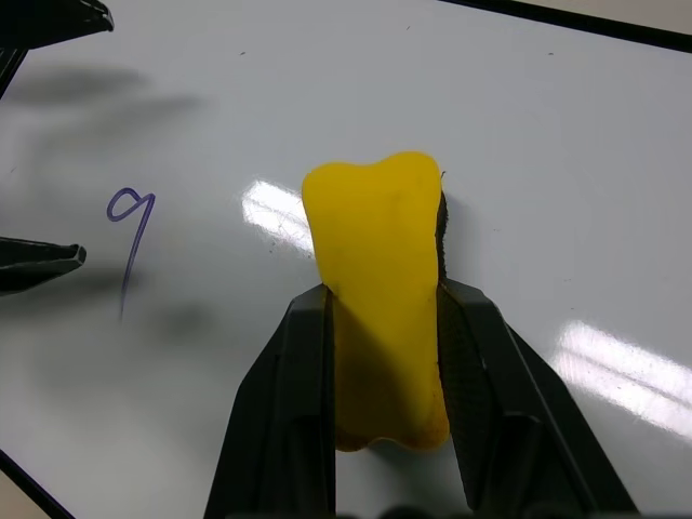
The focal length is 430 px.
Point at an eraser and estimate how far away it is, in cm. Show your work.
Pixel: (373, 281)
Endpoints: (370, 164), (380, 437)
Size in the image = √((380 - 370)² + (437 - 164)²) = 273 px
True size ≈ 6.4 cm
Depth = focal length · true size / size in the image = 430 · 6.4 / 273 = 10.1 cm
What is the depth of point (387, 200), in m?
0.102
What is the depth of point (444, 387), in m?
0.088
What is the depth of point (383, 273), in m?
0.096
